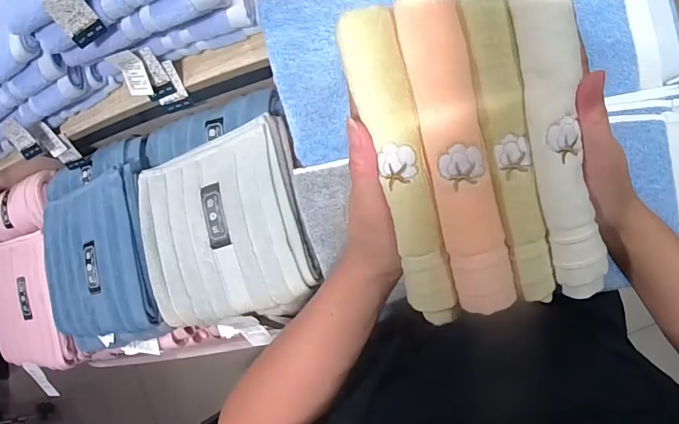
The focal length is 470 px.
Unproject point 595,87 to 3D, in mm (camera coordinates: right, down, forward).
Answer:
(134, -66, 212)

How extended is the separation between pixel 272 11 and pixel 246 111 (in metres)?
0.124

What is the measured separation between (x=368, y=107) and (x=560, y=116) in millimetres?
103

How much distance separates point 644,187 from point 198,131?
46.3 cm

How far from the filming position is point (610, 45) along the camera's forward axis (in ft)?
1.095

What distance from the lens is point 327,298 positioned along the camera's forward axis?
315 millimetres

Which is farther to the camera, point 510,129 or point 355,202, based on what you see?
point 355,202

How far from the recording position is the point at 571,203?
22.6 centimetres

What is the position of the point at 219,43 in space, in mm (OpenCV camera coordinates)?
(-126, -156, 425)

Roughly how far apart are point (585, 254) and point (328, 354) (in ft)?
0.599

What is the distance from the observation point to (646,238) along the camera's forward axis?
0.804ft

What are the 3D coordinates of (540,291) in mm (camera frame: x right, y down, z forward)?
(116, 49, 253)

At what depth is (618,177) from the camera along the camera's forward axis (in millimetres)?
229

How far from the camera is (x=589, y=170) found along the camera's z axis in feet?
0.747

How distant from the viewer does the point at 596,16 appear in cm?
33.3

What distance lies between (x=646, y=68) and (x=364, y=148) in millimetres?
287

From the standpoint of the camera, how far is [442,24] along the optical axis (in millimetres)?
222

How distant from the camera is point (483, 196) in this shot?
0.777ft

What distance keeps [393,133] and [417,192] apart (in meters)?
0.034
